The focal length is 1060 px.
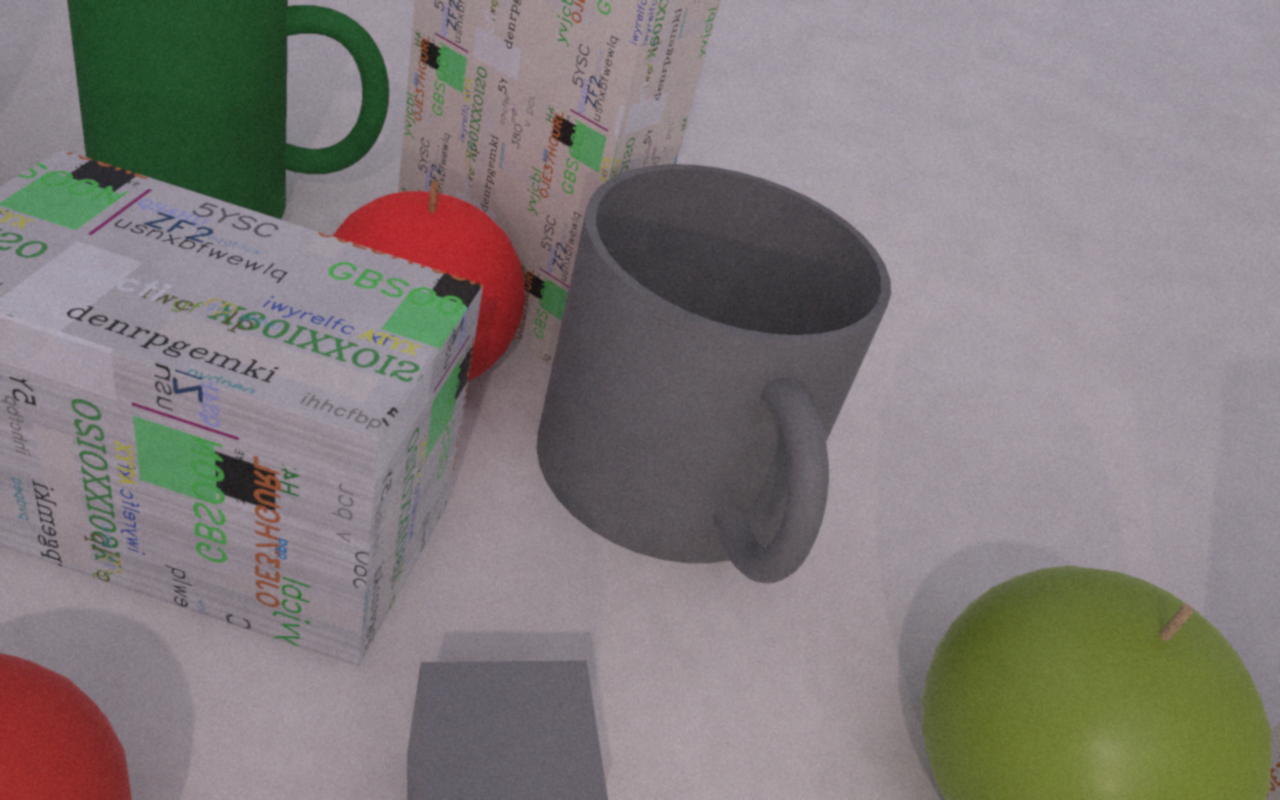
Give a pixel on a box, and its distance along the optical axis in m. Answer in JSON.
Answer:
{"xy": [222, 402], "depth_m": 0.227}

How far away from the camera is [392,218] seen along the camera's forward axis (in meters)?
0.326

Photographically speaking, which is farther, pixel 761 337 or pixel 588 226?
pixel 588 226

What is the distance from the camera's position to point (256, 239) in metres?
0.267

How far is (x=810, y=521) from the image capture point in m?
0.268

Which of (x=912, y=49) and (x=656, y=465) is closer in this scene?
(x=656, y=465)

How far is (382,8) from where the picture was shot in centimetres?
59.5

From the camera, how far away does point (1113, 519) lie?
390 mm

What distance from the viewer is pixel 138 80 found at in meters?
0.348

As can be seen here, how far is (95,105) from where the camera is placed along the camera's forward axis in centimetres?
36.1

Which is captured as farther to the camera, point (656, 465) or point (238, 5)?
point (238, 5)

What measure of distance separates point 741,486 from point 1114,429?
0.209m

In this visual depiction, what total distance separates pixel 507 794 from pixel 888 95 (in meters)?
0.555

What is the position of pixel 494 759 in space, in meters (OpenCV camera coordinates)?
(-0.030, 0.075, 0.221)

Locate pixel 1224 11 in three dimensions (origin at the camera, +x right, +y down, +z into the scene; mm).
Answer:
(568, -378, 1034)

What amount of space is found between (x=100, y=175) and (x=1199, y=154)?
0.680m

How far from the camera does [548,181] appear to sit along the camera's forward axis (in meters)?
0.348

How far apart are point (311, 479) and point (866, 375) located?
0.827 feet
